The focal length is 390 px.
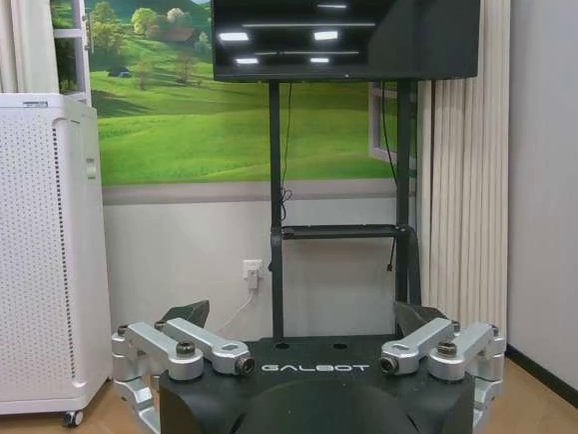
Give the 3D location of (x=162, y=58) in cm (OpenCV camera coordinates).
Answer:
(-52.1, -65.0, 159.1)

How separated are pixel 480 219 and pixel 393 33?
2.647ft

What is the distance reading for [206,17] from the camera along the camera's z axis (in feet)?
5.200

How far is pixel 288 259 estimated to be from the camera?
172.6 centimetres

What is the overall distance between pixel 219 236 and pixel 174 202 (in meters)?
0.239

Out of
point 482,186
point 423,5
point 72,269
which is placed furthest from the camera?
point 482,186

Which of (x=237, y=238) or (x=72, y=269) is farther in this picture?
(x=237, y=238)

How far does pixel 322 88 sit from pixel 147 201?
0.885 m

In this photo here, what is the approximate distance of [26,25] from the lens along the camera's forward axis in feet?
4.650

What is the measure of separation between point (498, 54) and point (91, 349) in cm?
188.0

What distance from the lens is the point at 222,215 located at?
5.515 ft

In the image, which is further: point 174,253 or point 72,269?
point 174,253

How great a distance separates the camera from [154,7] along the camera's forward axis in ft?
5.138

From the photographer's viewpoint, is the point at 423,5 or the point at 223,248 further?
the point at 223,248

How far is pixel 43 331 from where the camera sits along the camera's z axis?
1207mm

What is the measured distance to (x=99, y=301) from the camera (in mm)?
1394

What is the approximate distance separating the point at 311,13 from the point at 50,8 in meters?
1.047

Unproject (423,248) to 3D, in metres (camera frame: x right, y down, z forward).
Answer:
(0.551, 0.129, 1.606)

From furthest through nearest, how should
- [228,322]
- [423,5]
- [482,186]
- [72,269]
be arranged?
[228,322], [482,186], [423,5], [72,269]

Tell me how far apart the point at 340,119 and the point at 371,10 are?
1.418ft

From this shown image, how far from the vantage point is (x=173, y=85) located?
1.605m

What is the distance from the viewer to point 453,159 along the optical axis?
1571 millimetres

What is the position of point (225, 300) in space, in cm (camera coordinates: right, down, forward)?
(-28.3, 36.9, 172.2)
